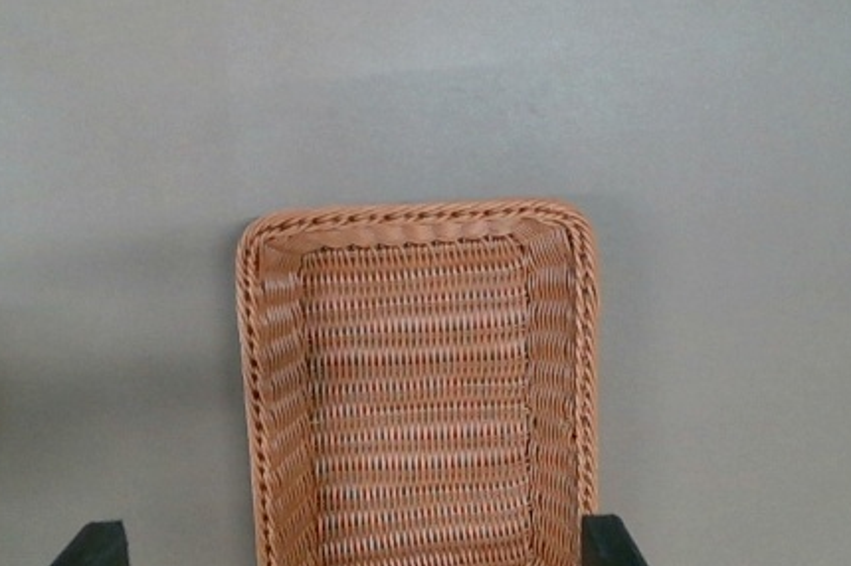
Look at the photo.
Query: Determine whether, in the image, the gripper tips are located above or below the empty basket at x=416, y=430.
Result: Below
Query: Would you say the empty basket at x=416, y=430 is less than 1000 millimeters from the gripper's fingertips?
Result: Yes
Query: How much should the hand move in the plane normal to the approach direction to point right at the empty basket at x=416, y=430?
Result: Right by 22 millimeters; down by 124 millimeters
